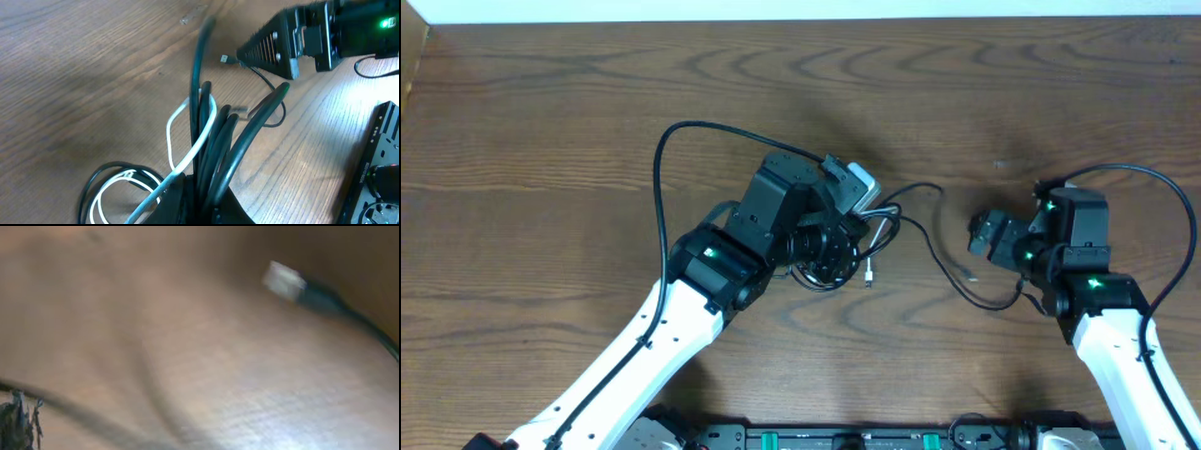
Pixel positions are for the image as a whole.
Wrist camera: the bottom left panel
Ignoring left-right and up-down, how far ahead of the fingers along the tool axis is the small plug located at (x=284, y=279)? In the gripper's forward direction, the gap from the tips to the small plug located at (x=284, y=279) measures 10.5 centimetres.
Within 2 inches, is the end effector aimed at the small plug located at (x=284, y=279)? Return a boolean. true
